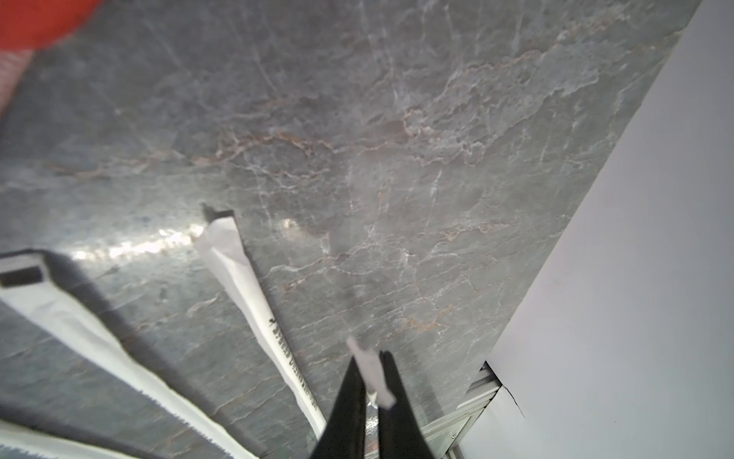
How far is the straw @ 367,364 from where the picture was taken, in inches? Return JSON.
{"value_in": 3.4}

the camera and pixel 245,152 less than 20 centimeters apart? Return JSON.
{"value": true}

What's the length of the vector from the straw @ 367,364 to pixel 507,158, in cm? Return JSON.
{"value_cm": 10.3}

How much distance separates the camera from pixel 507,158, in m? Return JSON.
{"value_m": 0.120}

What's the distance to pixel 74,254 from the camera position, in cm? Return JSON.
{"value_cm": 7.8}

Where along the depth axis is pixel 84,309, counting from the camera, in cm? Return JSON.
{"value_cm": 8.7}

